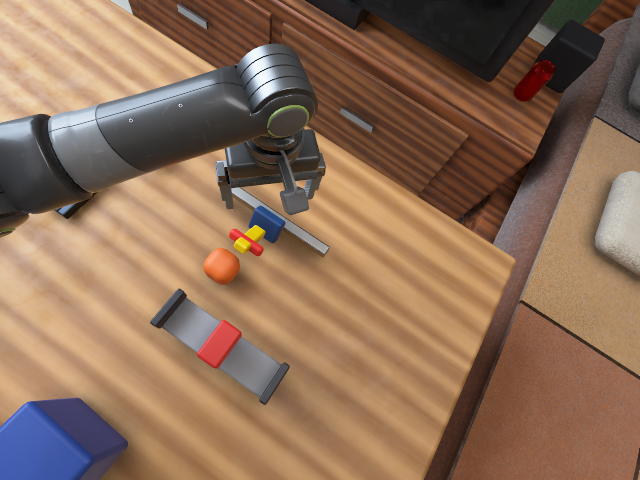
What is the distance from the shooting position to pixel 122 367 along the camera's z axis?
0.55 metres

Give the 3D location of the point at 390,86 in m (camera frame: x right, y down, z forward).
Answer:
(0.233, -0.508, 1.211)

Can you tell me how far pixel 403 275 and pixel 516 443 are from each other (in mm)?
486

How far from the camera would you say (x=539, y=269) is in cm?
97.0

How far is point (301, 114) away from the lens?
1.106 feet

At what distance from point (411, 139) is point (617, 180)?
62.6 centimetres

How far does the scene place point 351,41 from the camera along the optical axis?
1174 millimetres

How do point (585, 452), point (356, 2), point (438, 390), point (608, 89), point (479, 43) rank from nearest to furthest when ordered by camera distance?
point (438, 390), point (585, 452), point (479, 43), point (356, 2), point (608, 89)

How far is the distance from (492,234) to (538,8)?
726mm

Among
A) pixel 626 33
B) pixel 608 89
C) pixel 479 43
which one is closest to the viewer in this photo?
pixel 479 43

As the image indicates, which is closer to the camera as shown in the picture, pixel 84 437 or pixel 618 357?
pixel 84 437

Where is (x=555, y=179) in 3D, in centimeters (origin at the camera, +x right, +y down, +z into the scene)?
(75.1, -19.3, 116.7)

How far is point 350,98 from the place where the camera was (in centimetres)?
133.5

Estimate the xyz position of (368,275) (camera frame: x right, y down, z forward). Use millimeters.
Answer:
(88, 64, 664)

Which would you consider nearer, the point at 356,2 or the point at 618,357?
the point at 618,357

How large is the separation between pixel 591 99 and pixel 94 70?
5.110 feet

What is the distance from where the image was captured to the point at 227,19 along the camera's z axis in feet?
4.49

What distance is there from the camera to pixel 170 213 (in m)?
0.65

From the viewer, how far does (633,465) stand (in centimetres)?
82.3

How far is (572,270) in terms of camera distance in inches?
38.76

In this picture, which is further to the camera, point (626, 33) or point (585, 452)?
point (626, 33)

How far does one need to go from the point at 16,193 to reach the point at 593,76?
179.4cm

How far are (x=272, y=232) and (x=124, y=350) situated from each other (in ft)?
0.95
